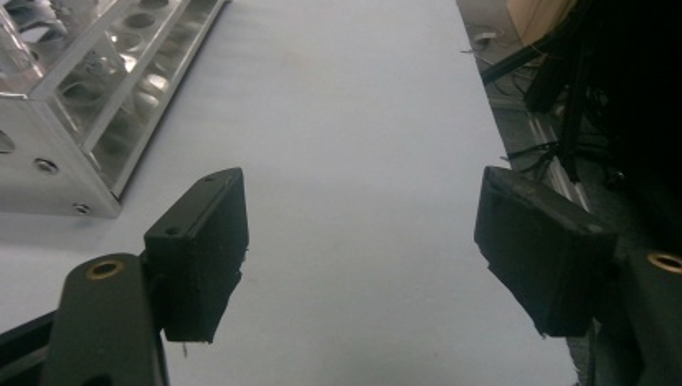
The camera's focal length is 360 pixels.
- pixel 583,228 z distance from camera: 2.7 in
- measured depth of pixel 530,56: 46.5 in
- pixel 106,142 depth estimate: 7.5 in
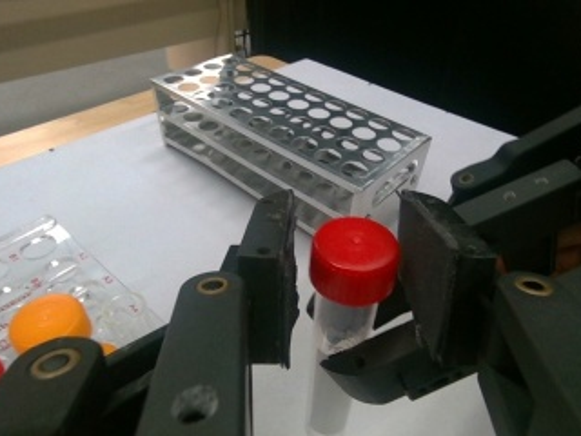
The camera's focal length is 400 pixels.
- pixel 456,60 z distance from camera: 40.0 in
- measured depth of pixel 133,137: 17.1 in
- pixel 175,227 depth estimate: 13.0 in
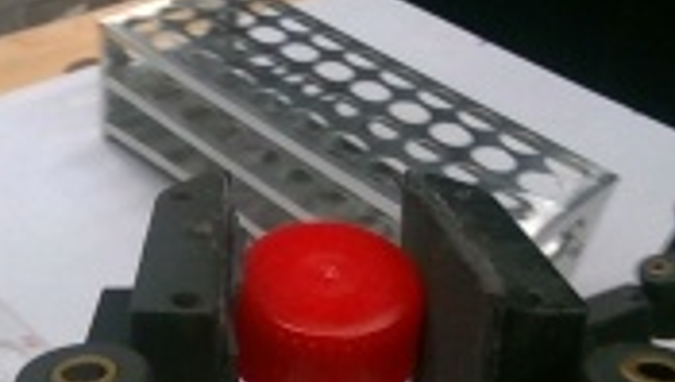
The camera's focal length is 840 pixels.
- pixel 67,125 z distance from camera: 18.7 in
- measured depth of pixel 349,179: 13.7 in
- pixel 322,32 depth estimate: 17.8 in
